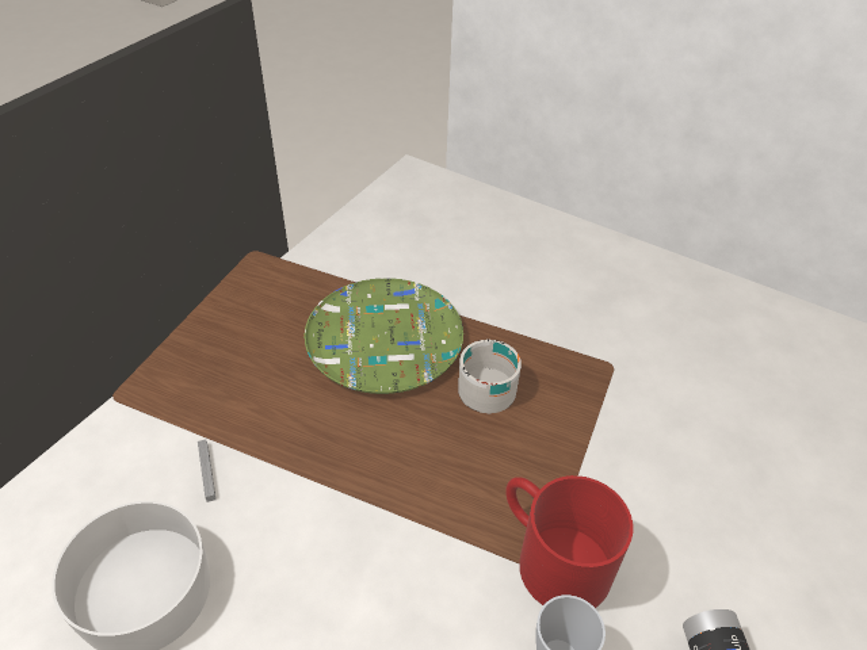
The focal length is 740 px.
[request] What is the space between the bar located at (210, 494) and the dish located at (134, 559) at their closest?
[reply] around 3.9 cm
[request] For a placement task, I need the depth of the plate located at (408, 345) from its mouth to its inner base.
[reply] around 1.3 cm
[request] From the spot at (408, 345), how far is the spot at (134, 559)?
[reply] around 37.1 cm
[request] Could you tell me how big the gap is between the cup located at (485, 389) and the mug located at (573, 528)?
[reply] around 12.3 cm
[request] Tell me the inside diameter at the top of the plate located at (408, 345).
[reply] around 18.6 cm
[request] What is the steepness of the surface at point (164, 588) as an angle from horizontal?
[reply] around 0°
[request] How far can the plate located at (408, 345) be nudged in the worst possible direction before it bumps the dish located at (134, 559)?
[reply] around 22.1 cm
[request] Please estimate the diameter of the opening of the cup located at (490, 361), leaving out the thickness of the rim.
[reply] around 6.0 cm
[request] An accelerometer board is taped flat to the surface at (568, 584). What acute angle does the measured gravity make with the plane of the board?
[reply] around 0°
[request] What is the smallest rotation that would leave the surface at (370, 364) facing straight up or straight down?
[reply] around 0°
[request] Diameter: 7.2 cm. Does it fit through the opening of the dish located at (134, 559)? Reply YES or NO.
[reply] YES
